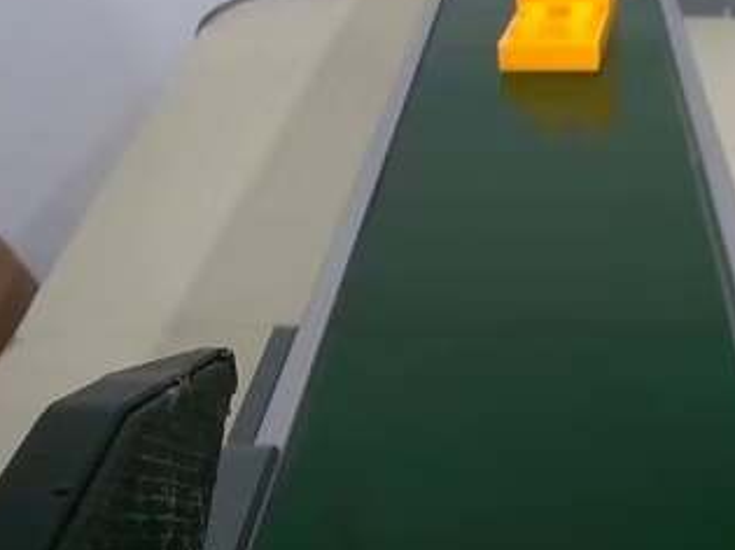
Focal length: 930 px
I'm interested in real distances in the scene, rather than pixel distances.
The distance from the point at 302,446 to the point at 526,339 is 47 millimeters.
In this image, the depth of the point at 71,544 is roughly 65 millimeters.
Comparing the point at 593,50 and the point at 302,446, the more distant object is the point at 593,50.
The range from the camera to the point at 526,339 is 170 millimeters.
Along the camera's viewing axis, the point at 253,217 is 392 millimeters out.
